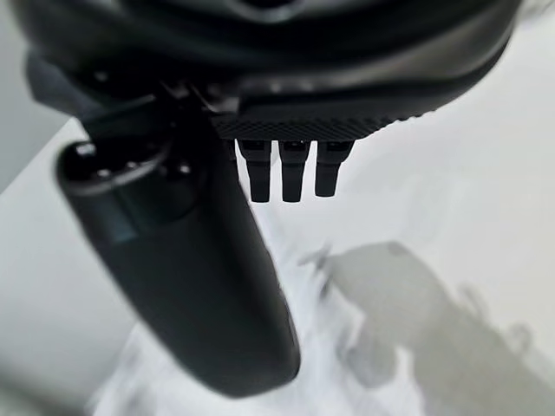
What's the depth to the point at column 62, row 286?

Its depth is about 453 mm.

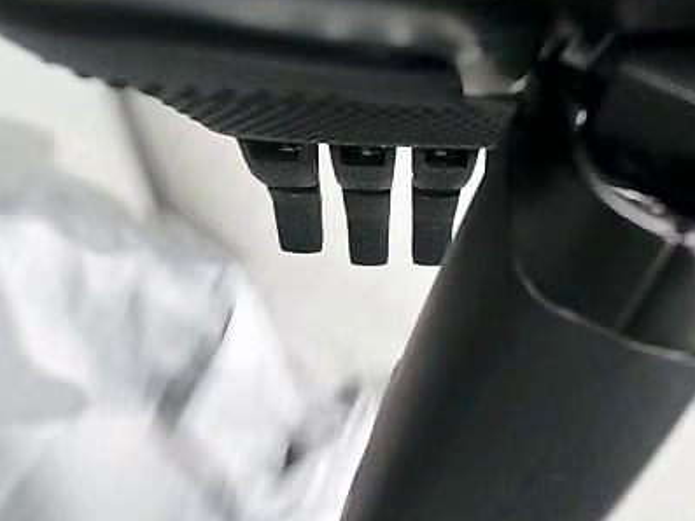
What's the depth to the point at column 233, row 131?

Its depth is about 78 mm.

